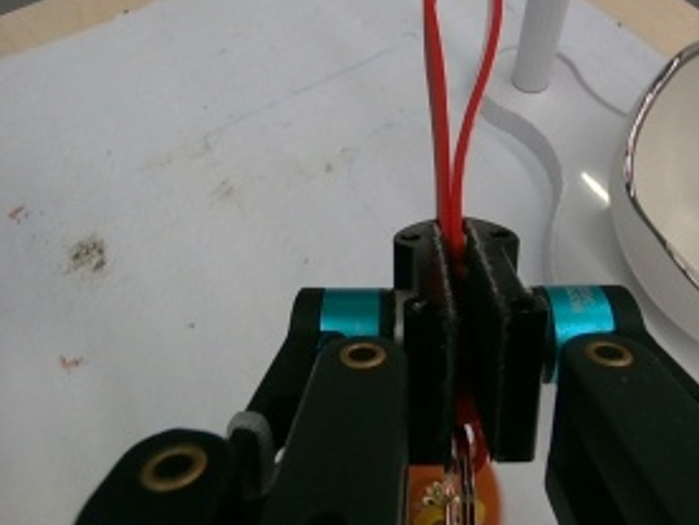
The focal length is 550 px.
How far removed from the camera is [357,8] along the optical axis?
361 mm

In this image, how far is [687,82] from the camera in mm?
193

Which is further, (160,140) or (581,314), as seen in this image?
(160,140)

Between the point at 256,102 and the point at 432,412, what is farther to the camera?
the point at 256,102

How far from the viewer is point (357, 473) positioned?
0.052 meters

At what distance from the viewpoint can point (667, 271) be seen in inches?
6.89

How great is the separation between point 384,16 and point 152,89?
153 millimetres

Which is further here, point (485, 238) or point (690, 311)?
point (690, 311)

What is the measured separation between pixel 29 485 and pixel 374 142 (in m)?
0.220

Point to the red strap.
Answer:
(452, 97)

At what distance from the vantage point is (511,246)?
99 millimetres

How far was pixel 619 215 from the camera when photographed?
7.71 inches

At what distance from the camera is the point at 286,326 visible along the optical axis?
0.820 feet

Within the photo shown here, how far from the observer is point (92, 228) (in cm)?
28.9

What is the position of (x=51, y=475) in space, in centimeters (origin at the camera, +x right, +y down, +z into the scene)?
(-11.7, 8.4, 22.9)

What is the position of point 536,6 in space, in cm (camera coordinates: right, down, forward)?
(8.9, -12.3, 25.2)

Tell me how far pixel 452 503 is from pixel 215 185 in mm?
234

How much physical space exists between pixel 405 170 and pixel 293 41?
0.419 feet
